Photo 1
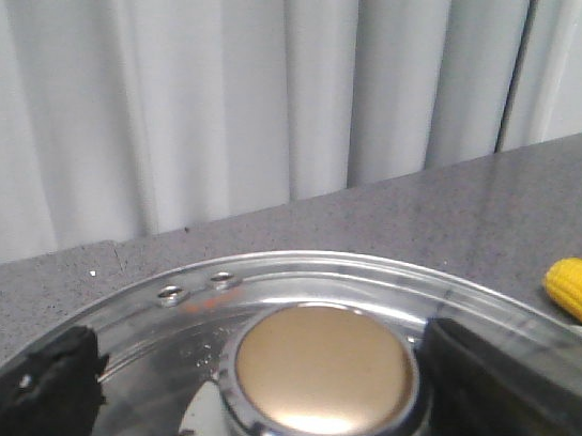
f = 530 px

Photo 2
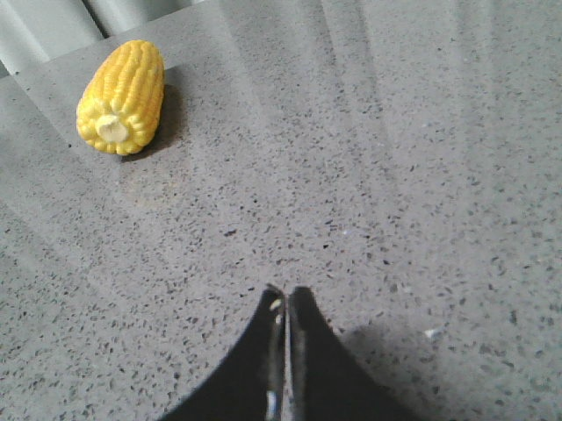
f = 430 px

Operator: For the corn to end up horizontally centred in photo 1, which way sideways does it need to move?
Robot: left
